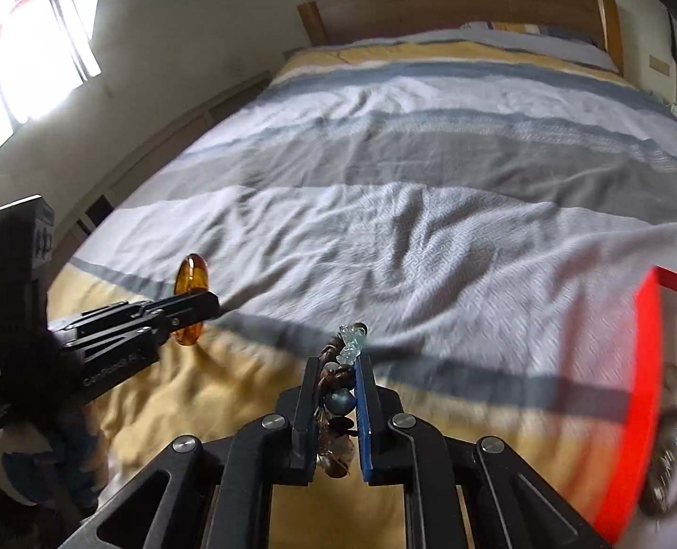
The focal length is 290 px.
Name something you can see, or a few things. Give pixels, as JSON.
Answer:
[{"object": "beaded bracelet", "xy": [339, 394]}]

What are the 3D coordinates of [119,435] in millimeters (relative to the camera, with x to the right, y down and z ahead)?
(-209, 149, 183)

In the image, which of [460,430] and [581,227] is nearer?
[460,430]

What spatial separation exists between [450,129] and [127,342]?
441 mm

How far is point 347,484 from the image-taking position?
126mm

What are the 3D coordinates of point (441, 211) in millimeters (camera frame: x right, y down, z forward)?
(93, -58, 248)

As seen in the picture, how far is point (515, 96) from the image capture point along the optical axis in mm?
426

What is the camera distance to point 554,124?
0.32 m

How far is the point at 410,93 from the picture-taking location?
0.54m

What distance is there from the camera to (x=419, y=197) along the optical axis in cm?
26.7

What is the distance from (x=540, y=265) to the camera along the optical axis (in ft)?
0.60

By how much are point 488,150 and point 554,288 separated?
214 mm

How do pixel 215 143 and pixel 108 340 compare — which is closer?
pixel 108 340

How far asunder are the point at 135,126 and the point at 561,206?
163.8 centimetres

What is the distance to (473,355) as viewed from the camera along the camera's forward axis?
158 millimetres

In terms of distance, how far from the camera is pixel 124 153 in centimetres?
104.2

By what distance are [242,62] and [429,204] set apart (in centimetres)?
199.4

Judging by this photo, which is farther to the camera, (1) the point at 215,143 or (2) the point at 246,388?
(1) the point at 215,143
